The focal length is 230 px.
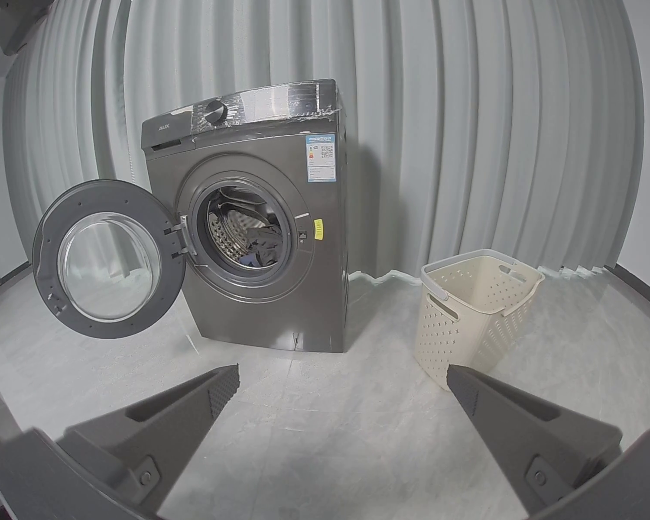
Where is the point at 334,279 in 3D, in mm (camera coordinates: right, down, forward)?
(26, 54, 630)

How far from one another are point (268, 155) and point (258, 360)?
0.685 meters

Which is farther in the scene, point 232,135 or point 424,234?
point 424,234

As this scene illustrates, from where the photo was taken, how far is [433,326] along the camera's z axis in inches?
23.29

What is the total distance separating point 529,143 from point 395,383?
4.229 feet

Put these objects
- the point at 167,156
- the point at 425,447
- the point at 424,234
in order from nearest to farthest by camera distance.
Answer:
the point at 425,447 < the point at 167,156 < the point at 424,234

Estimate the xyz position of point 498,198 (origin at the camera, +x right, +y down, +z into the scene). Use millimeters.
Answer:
(915, -324, 965)

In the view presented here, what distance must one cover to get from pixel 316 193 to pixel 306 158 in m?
0.086

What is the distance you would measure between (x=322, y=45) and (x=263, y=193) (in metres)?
0.820

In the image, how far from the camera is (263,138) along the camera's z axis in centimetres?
48.4

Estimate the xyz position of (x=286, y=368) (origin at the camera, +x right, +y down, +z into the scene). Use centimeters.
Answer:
(-13.8, 38.0, 74.0)

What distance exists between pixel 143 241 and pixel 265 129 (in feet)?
1.490

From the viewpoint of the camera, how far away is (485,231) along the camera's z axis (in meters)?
1.051

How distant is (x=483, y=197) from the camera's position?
983 mm

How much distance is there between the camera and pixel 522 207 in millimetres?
952

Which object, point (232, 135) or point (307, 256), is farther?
point (307, 256)

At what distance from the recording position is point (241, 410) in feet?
1.949

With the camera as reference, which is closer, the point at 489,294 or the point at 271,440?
the point at 271,440

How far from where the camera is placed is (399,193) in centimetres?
106.9

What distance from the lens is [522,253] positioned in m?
1.076

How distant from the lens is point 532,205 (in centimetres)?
94.1

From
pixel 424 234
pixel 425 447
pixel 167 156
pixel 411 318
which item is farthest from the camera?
pixel 424 234

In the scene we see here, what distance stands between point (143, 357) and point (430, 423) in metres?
1.085
